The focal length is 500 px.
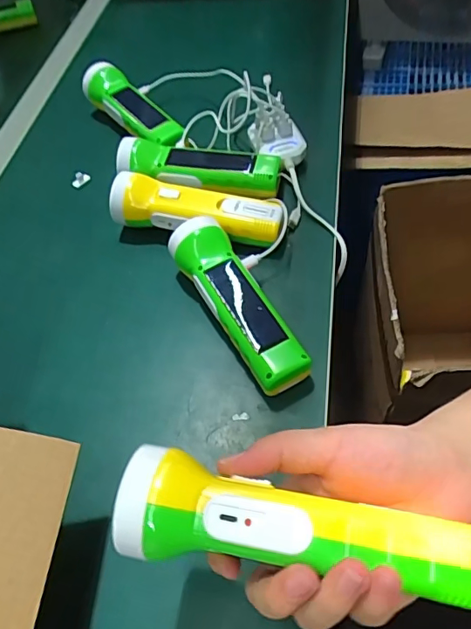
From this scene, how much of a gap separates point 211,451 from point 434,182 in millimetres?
681

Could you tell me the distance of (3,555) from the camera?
26.7 centimetres

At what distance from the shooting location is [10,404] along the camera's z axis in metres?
0.41

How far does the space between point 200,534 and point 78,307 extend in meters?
0.29

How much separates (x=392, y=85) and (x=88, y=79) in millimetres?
695

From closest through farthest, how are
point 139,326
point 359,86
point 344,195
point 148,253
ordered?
point 139,326, point 148,253, point 344,195, point 359,86

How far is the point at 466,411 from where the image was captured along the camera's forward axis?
0.981ft

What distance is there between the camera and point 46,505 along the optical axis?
0.941ft

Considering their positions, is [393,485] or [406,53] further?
[406,53]

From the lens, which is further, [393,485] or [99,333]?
[99,333]

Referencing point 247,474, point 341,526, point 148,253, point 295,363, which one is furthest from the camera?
point 148,253

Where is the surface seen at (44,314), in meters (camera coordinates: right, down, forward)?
(-0.178, 0.000, 0.467)

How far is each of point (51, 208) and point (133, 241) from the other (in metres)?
0.12

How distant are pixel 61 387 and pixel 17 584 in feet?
0.57

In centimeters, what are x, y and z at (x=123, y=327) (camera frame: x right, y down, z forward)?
(-10.0, 1.1, 44.7)

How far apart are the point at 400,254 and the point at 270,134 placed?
1.777 feet

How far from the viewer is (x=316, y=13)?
31.65 inches

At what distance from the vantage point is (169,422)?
39.0 centimetres

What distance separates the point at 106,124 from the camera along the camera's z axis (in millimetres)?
626

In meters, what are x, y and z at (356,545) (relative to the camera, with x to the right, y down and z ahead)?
(0.052, 0.099, 0.216)

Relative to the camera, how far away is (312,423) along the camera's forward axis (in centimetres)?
38.3

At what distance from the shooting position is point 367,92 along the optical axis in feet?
3.41
